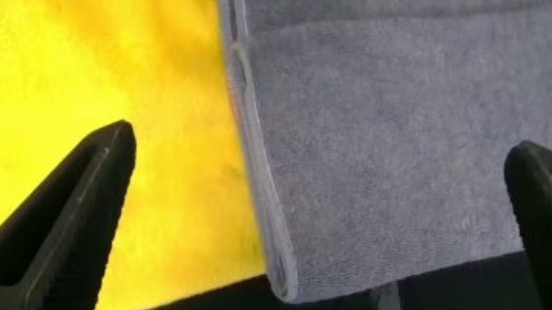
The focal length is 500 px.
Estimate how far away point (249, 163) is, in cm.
26.4
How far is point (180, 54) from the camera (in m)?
0.258
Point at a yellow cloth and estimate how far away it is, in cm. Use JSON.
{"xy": [39, 36], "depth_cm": 24.3}
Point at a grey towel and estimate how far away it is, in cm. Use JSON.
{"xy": [390, 105], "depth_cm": 27.8}
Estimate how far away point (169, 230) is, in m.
0.261
